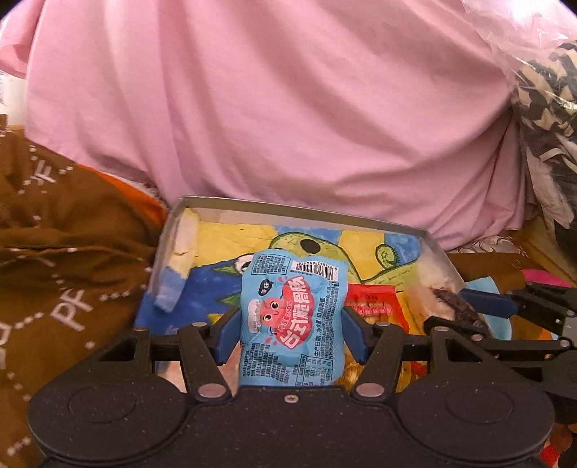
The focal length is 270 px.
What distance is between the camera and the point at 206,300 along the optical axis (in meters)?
0.233

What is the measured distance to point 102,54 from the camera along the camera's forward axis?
0.184 m

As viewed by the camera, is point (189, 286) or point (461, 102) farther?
point (461, 102)

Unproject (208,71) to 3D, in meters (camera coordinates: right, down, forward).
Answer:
(-0.089, -0.193, 0.236)

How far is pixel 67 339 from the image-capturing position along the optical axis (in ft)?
0.410

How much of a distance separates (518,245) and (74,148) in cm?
70.4

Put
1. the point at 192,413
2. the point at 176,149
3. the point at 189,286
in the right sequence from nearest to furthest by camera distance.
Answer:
the point at 192,413
the point at 189,286
the point at 176,149

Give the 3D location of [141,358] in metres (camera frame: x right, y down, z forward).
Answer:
(-0.046, 0.034, 0.069)

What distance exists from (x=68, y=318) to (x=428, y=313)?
1.056ft

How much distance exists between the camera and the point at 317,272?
0.498 ft

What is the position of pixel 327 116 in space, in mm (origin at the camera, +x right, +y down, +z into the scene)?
(43, -157, 289)

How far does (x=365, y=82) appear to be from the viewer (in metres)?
0.281

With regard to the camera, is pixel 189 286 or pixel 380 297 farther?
pixel 380 297

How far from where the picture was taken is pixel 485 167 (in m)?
0.389

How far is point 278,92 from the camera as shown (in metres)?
0.268

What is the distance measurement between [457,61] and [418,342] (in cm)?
43.6

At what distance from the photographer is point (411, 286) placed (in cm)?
30.2

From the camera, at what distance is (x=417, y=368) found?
0.684 feet

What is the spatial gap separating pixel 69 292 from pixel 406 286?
0.353 meters

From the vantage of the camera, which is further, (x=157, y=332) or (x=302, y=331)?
(x=157, y=332)

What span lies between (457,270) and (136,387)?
40.1 cm

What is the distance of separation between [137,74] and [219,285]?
24.1 cm

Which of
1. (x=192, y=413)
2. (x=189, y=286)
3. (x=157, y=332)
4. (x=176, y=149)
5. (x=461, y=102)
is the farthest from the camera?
(x=461, y=102)
